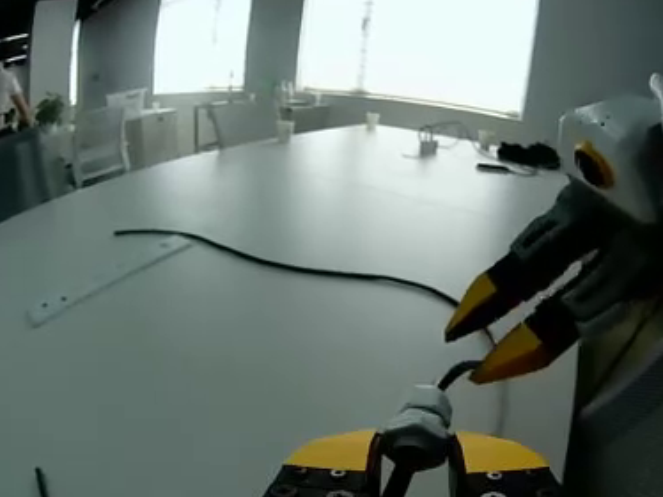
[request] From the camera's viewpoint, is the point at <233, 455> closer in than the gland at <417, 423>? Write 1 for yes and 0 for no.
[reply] 0
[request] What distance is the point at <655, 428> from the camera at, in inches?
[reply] Depth: 7.0 inches.
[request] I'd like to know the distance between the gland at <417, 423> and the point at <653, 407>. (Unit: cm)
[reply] ~24.2 centimeters
